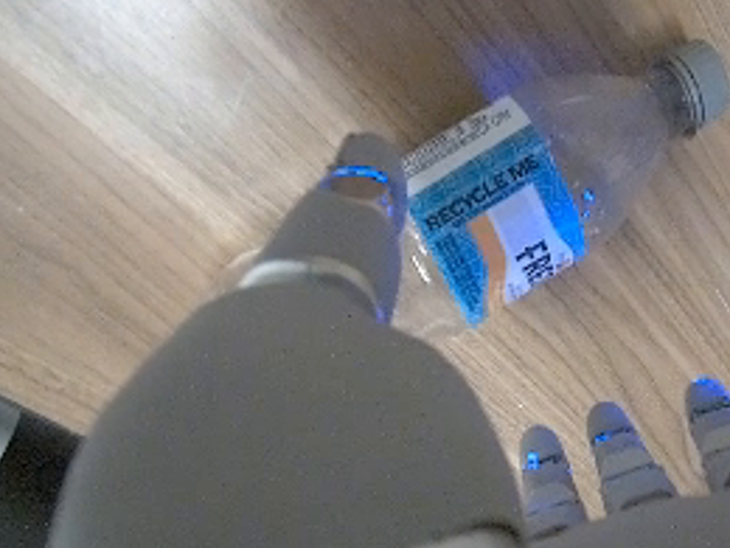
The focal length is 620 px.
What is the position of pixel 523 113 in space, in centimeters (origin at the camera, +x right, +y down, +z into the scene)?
(5.6, -5.1, 21.6)

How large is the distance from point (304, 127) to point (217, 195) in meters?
0.042

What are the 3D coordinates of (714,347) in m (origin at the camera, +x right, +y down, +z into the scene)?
(0.204, 0.038, 0.330)

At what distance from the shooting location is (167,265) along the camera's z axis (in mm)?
271

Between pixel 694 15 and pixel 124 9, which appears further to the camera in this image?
pixel 694 15

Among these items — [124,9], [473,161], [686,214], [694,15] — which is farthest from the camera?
[686,214]

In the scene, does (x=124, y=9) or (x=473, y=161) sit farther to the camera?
(x=124, y=9)

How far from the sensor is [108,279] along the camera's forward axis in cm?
27.1

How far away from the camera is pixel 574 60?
25.8 centimetres

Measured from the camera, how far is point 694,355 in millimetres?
330

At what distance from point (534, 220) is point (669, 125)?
0.069 m

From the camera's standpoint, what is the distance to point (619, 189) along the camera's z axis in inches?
8.76

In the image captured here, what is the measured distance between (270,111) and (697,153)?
0.639 feet

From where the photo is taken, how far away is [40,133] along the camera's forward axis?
247mm

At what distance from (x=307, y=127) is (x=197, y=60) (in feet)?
0.136

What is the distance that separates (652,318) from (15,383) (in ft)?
0.972

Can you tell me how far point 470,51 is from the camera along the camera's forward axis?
0.252m

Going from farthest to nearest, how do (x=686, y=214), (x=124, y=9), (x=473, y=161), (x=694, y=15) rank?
(x=686, y=214)
(x=694, y=15)
(x=124, y=9)
(x=473, y=161)

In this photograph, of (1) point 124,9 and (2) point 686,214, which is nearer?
(1) point 124,9

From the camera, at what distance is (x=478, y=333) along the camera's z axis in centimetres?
30.5

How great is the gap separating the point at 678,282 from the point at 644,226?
0.042 m

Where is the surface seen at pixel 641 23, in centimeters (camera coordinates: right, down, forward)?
(11.7, -9.7, 25.5)

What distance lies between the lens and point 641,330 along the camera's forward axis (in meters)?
0.318
